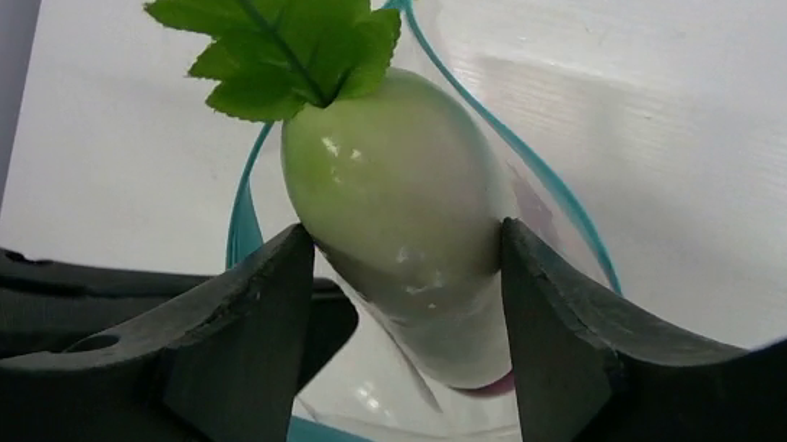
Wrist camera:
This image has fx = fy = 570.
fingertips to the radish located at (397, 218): 2.3 centimeters
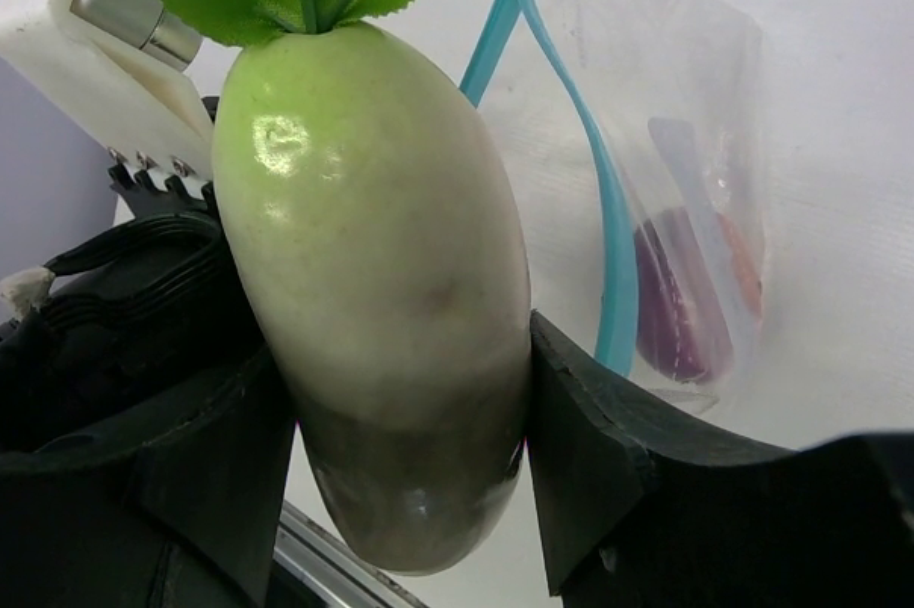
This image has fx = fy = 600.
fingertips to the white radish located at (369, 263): 5.8 centimeters
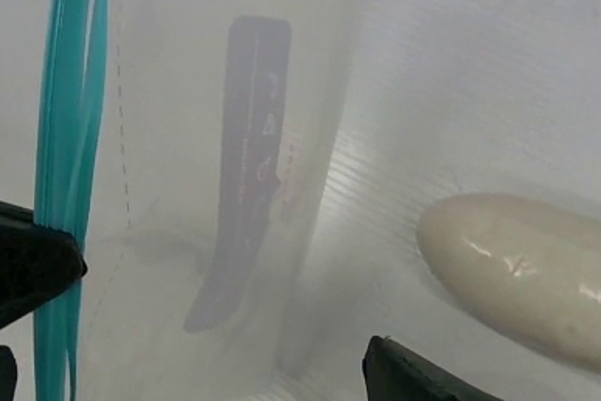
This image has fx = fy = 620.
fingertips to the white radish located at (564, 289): 16.2 centimeters
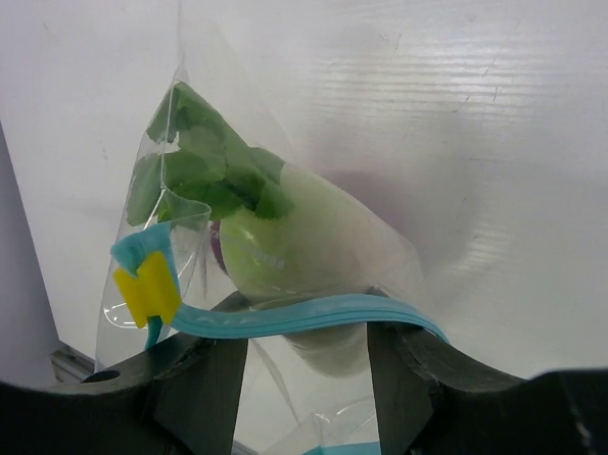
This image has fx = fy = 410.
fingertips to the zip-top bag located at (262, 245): 3.4 centimeters
